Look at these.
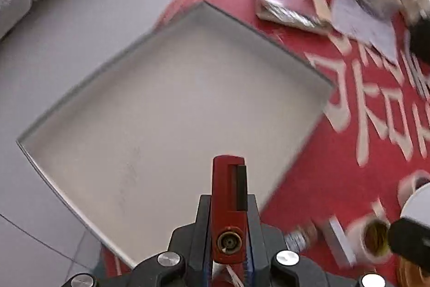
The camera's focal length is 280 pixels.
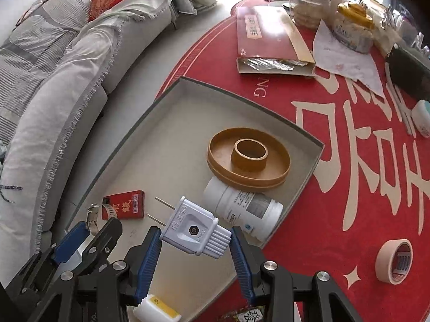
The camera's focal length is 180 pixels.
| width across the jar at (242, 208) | 3.0 cm |
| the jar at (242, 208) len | 7.0 cm |
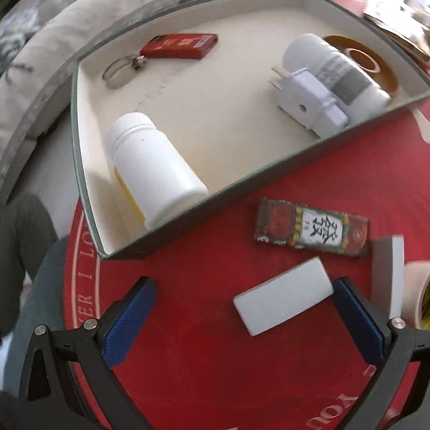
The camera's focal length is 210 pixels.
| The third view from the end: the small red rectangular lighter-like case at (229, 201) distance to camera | 8.0 cm |
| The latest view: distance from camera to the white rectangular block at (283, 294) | 9.8 cm |
